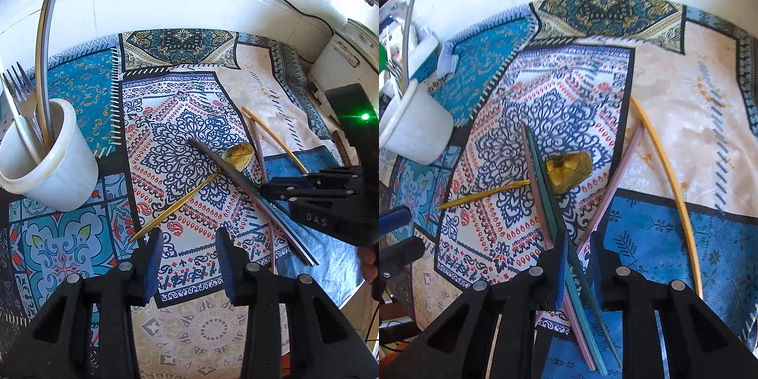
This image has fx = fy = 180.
### In this photo, does the pink chopstick at (530, 163) lie less than 6 centimeters from the point the shot was taken from? Answer yes or no.
No.

### In this photo, does the long yellow chopstick at (671, 175) lie less than 20 centimeters from the point the shot was taken from? Answer yes or no.
Yes.

### In this photo, does the point at (723, 134) lie less than 5 centimeters from the point the shot was taken from? Answer yes or no.
No.

### In this photo, does the point at (612, 201) lie less than 20 centimeters from the point the shot was taken from? Answer yes or no.
Yes.

